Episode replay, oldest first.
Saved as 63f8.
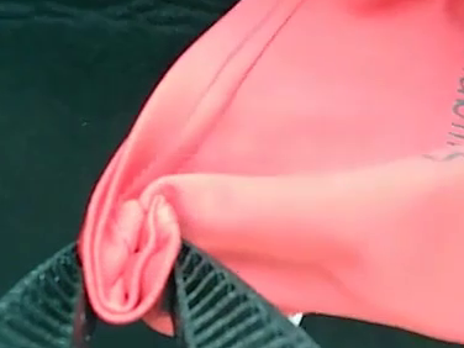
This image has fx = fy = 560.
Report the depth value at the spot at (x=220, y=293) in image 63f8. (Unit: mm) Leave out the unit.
110
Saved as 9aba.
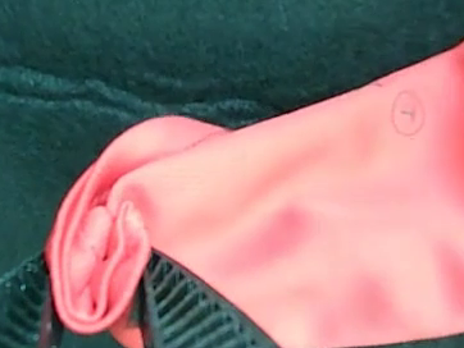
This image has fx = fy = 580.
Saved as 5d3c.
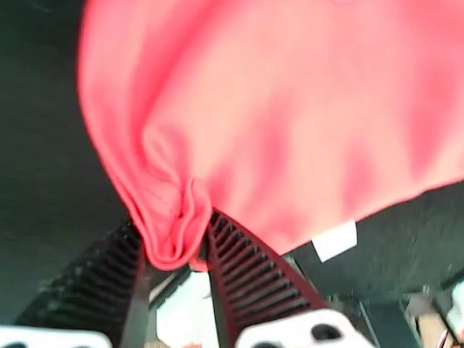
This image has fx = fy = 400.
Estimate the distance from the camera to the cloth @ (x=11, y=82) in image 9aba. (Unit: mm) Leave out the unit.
165
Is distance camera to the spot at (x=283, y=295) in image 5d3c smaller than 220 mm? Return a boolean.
true
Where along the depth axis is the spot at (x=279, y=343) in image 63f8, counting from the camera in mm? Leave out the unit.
95
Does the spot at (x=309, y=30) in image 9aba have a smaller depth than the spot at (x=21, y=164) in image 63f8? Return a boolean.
true
